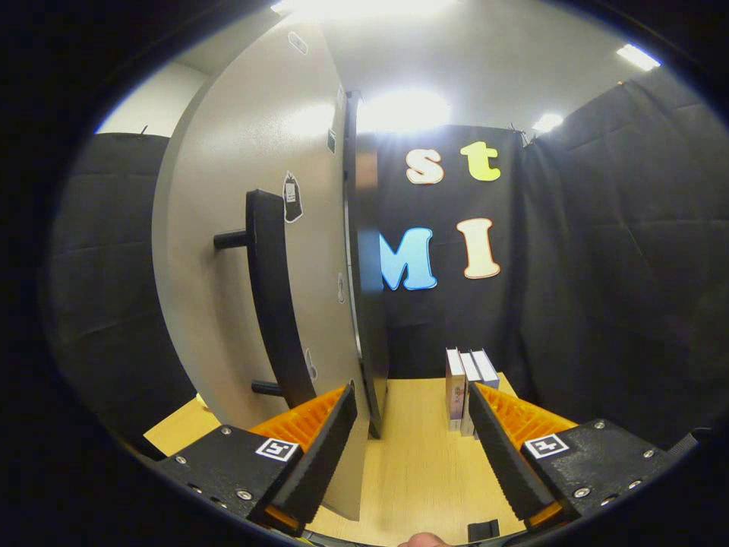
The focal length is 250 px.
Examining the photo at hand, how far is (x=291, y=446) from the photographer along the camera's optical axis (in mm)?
70

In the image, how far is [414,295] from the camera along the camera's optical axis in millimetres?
1039

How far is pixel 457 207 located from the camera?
3.303ft

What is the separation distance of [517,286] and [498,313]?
0.536 feet

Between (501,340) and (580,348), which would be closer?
(580,348)

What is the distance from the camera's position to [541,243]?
877mm

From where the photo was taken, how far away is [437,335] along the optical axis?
40.04 inches

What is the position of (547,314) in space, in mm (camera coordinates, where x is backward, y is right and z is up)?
(-836, 765, -200)

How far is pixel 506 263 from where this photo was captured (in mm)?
959

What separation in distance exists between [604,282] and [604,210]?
0.975 feet

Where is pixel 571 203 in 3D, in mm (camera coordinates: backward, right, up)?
(-695, 793, 342)

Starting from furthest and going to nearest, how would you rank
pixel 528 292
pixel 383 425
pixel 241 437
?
pixel 528 292 > pixel 383 425 > pixel 241 437

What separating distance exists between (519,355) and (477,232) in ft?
2.240

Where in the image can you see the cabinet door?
(258, 228)

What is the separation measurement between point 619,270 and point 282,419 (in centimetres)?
94.4

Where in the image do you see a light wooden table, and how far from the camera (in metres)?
[421, 456], 0.413 metres

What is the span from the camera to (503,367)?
0.937 meters

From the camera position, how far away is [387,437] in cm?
50.6

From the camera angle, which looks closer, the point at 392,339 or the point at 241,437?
the point at 241,437
